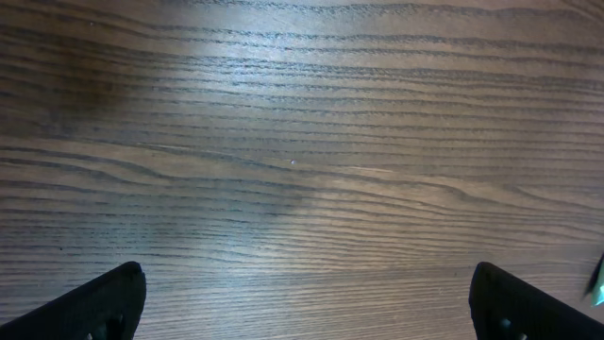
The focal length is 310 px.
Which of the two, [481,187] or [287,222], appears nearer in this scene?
[287,222]

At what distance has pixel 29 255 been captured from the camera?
0.448 ft

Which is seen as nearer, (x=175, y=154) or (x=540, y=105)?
(x=175, y=154)

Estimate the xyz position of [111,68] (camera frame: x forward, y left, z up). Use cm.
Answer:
(12.2, 7.7, 4.1)

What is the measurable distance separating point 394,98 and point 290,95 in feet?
0.20

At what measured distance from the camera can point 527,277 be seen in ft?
0.95

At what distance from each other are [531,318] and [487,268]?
16 mm

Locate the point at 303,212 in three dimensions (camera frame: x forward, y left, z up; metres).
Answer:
(0.178, 0.000, -0.024)

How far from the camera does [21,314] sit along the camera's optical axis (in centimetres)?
14.4

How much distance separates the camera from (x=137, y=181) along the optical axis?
14.1 cm

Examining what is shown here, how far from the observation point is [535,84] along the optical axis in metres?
0.20

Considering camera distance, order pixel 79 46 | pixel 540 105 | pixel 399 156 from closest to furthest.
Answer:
pixel 79 46 < pixel 399 156 < pixel 540 105

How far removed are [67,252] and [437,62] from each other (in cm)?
21.3

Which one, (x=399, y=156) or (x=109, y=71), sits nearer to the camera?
(x=109, y=71)

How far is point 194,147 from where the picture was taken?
0.14 metres

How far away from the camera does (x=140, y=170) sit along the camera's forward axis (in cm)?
13.9

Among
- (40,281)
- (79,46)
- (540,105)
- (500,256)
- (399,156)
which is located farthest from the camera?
(500,256)

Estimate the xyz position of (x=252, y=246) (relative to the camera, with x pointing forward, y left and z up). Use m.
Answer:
(0.174, 0.029, -0.043)

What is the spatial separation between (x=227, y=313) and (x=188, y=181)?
89 millimetres

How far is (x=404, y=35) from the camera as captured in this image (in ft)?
0.52

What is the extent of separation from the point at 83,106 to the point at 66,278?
84 millimetres

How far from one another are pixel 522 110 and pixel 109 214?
257 millimetres

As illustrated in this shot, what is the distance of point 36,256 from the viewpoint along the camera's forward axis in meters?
0.14
